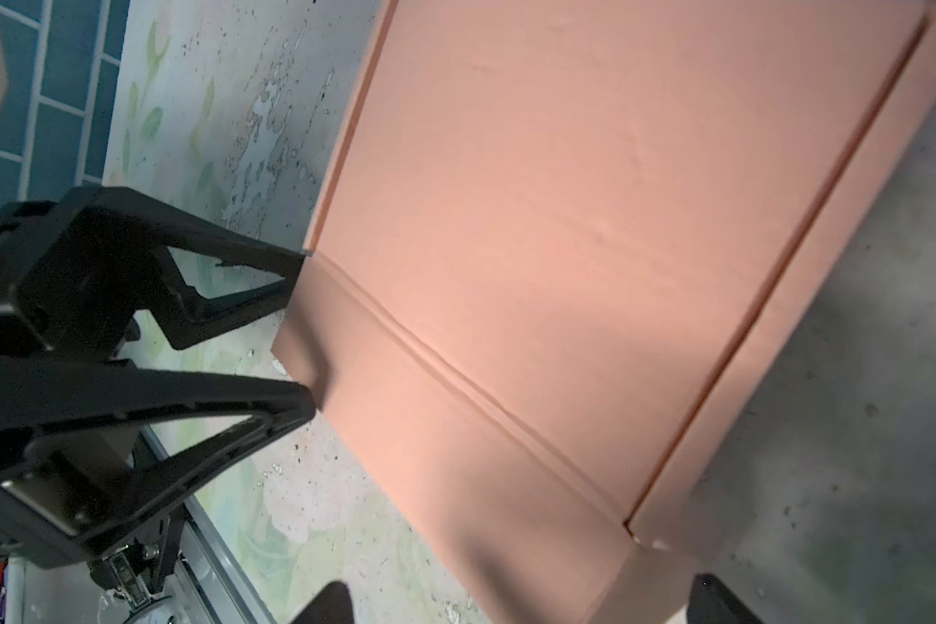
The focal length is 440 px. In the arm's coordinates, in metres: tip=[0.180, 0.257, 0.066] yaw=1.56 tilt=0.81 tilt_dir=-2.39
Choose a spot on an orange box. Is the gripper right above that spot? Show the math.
Orange box: pixel (618, 151)
Going straight down, the gripper lands at: (525, 591)
Offset right in the image: about 0.023 m
Offset up in the image: about 0.090 m
Image right, in the arm's axes = (cos(yaw), sin(yaw)) = (cos(1.56), sin(1.56)) = (0.011, 1.000)
Image up, in the arm's axes = (-sin(yaw), cos(yaw)) = (-1.000, 0.011)
Move = offset right * image right + offset up * image up = 0.023 * (0.011, 1.000) + 0.090 * (-1.000, 0.011) = (-0.090, 0.024) m
New position = tip + move = (0.180, 0.257) + (-0.090, 0.024) = (0.090, 0.281) m
Length of the move = sqrt((-0.090)^2 + 0.024^2) = 0.093 m
Lined up (within 0.02 m)? 0.093 >= 0.02, so no
